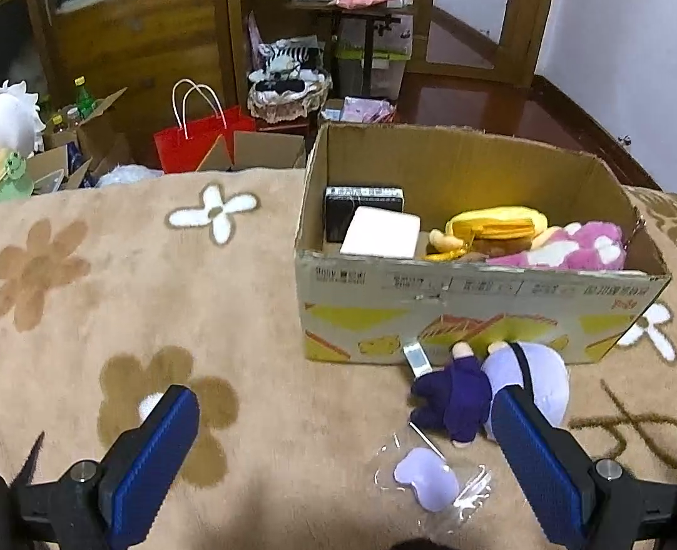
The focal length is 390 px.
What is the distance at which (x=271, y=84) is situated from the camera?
1102mm

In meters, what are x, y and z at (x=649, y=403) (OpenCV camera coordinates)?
(0.260, 0.106, 0.232)

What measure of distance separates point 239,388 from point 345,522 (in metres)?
0.117

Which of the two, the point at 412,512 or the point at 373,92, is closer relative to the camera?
the point at 412,512

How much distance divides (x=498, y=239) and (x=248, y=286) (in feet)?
0.662

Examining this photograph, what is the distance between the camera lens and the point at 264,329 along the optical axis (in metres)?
0.290

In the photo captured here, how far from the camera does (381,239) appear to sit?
270 mm

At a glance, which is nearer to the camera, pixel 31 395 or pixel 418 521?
pixel 418 521

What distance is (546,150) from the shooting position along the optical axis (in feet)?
0.903

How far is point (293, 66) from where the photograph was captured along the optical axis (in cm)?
110.9

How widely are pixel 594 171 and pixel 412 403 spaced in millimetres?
251

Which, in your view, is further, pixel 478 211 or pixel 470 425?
pixel 478 211

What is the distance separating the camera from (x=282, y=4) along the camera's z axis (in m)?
1.147

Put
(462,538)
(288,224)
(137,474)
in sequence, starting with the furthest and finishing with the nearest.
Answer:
(288,224) → (462,538) → (137,474)

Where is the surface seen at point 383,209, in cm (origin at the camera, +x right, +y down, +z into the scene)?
(3.4, -5.0, 29.4)

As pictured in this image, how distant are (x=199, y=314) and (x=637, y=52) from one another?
5.880ft

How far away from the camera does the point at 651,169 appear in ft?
3.710

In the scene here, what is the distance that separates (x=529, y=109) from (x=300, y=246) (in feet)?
6.400

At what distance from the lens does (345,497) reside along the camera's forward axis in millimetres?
208

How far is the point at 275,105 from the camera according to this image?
110.0 cm

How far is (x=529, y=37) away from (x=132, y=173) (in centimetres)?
197.1

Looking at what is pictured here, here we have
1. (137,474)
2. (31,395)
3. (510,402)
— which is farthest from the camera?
(31,395)

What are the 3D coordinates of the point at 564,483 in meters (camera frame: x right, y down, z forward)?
(0.048, 0.044, 0.063)
